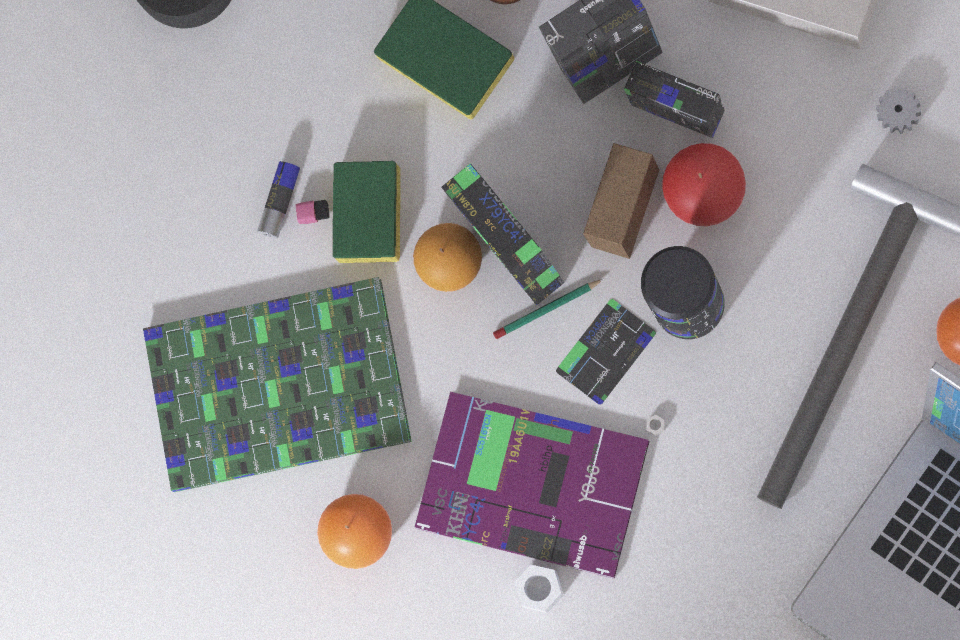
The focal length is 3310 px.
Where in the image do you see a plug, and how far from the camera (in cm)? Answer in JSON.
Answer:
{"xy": [312, 211], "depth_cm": 310.5}

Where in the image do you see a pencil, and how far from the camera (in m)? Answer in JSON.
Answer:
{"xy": [545, 309], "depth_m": 3.066}

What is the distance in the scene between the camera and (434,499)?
3.050 metres

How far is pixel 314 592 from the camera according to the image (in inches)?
120.56

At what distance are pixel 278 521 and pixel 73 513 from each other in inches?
7.75

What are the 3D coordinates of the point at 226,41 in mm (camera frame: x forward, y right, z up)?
(3163, -242, 266)

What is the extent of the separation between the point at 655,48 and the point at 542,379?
0.324 m

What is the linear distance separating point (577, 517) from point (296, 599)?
0.895ft

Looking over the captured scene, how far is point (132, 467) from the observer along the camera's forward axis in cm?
310.8

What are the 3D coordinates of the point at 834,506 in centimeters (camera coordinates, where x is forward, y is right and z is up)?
(300.3, 32.2, -16.9)

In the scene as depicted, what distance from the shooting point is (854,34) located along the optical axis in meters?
3.027

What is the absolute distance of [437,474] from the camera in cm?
305.3

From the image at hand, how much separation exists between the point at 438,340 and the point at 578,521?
0.217 metres

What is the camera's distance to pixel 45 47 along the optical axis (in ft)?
10.465

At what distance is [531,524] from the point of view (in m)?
3.033

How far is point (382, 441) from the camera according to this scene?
306.2 centimetres
